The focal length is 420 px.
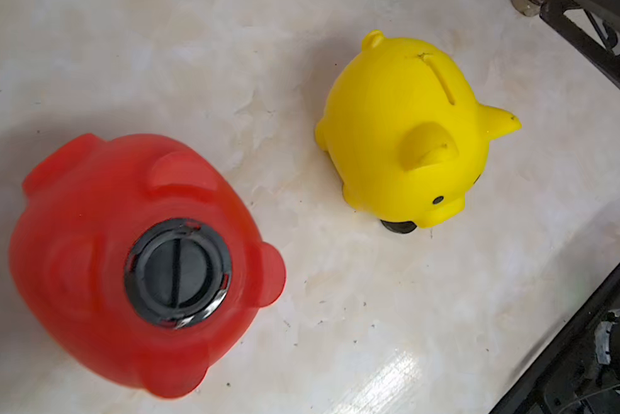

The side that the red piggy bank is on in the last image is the left.
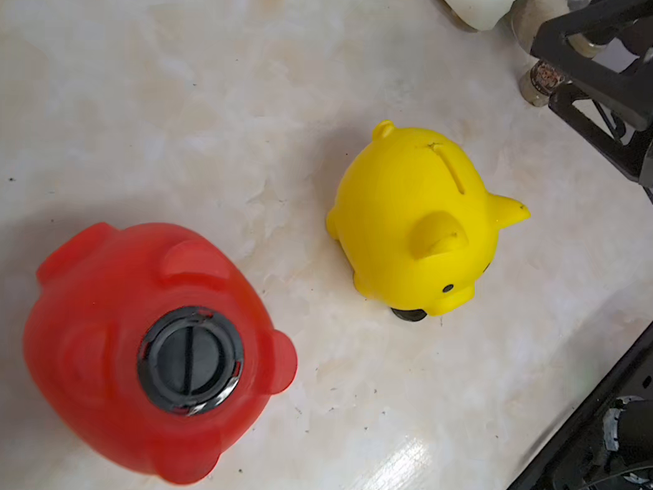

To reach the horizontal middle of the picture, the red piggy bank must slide right.
